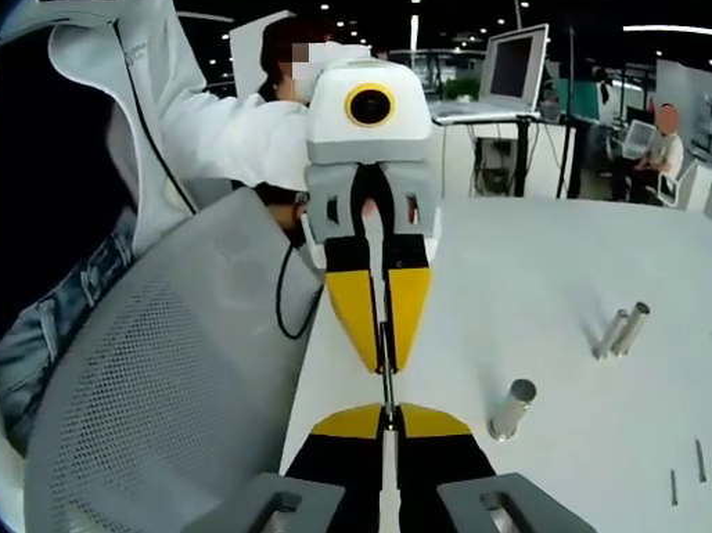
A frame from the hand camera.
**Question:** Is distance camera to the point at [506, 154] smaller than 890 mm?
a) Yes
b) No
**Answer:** b

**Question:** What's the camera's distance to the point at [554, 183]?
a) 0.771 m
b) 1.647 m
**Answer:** b

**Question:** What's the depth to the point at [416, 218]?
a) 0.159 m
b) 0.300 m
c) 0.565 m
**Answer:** a

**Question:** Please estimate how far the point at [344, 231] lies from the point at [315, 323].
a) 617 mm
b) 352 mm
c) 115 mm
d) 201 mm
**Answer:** d

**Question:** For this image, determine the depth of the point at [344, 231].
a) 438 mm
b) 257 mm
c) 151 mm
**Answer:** c

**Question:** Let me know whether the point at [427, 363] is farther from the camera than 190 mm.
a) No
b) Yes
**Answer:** b

